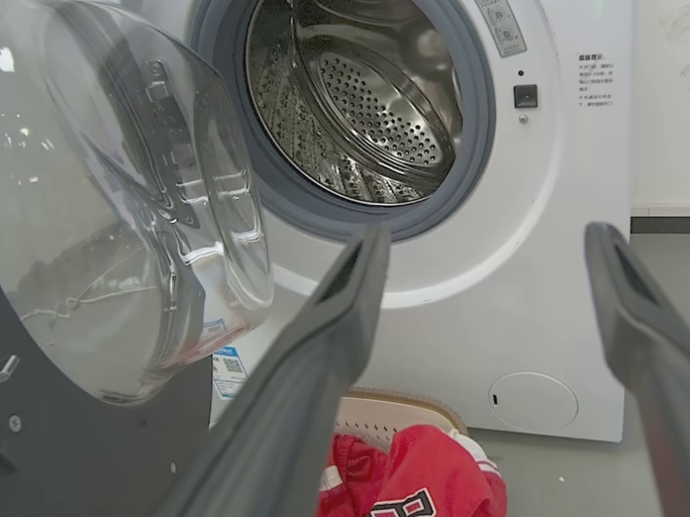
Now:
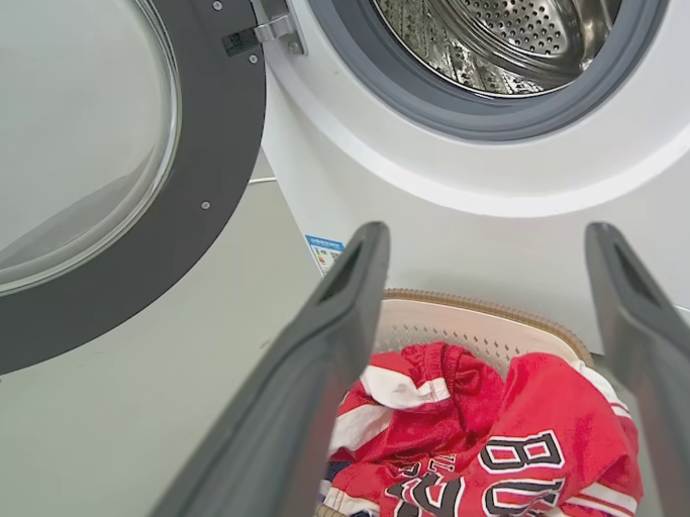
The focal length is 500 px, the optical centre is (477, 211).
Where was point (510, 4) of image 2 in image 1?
[391, 123]
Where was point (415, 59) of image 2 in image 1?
[303, 175]
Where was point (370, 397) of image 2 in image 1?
hidden
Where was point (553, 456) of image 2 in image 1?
[426, 509]
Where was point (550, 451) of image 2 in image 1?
[424, 506]
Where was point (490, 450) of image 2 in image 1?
[374, 515]
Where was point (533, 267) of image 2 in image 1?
[415, 351]
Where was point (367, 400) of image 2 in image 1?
hidden
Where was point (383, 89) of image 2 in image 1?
[273, 204]
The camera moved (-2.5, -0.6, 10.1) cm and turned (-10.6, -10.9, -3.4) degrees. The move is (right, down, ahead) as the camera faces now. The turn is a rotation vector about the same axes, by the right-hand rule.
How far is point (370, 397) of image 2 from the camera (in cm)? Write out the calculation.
In image 1: hidden, so can't triangulate
Estimated depth ≈ 53.6 cm
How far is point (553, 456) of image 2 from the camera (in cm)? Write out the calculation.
In image 1: (426, 509)
Lens distortion: small
Without the rotation = (426, 509) rotated by (10.6, 10.9, 3.4) degrees = (508, 393)
Parallax in y = 393 − 456 = -63 px
Pixels from centre = 393 − 211 = 182 px
Depth = (focal length × move down − pixels from centre × move ahead) / parallax = (500 × (-0.6) − 182 × 10.1) / (-63) = (-300 − 1838.2) / (-63) = -2138.2 / (-63) = 33.9 cm
